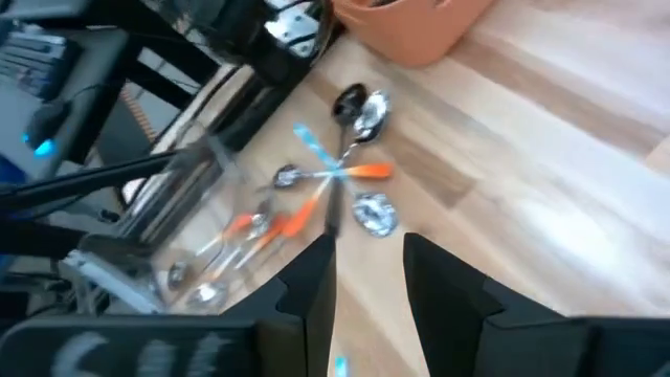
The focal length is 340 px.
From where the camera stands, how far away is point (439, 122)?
1.215 feet

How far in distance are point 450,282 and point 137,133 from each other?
8.921ft

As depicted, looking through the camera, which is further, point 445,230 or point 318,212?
point 318,212

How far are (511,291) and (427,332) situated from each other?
0.025 meters

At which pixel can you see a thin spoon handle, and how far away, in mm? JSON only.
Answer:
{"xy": [337, 360], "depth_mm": 343}

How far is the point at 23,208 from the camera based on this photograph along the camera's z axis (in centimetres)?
38.0

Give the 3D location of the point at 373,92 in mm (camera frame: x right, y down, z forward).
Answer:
(42, -123, 425)

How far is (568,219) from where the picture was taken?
28.6 cm

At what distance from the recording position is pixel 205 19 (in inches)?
14.48

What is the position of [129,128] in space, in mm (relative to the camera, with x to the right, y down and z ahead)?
(-1521, -450, 2430)

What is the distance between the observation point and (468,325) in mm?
62

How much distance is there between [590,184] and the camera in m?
0.286

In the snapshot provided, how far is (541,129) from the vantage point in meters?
0.318

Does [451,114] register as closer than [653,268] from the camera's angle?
No

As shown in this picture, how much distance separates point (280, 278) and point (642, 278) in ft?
0.994

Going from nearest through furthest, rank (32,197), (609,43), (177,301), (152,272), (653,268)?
(653,268) → (609,43) → (32,197) → (177,301) → (152,272)

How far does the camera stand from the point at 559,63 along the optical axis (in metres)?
0.328

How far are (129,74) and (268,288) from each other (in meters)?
0.855
